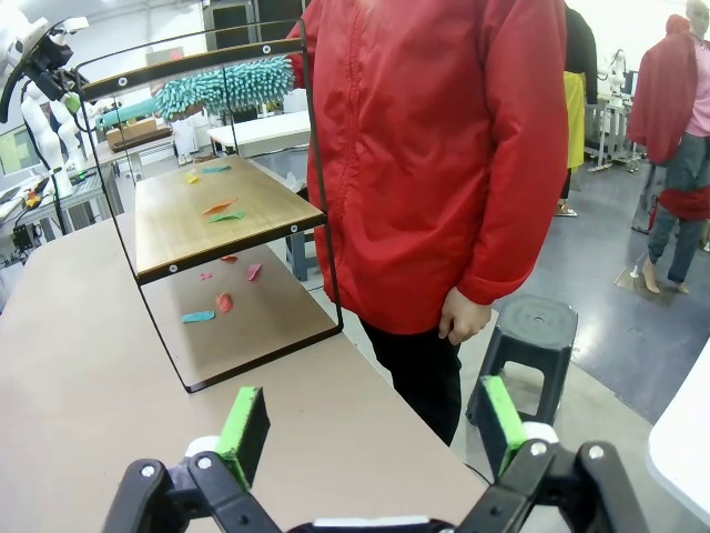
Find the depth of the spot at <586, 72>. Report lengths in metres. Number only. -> 2.210
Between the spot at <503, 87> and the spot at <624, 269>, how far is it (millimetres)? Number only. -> 2156
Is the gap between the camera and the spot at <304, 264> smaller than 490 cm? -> Yes.
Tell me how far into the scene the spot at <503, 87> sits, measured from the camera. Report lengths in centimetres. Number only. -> 41.9
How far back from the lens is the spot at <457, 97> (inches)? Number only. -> 18.0
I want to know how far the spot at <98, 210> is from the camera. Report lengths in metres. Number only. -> 2.291
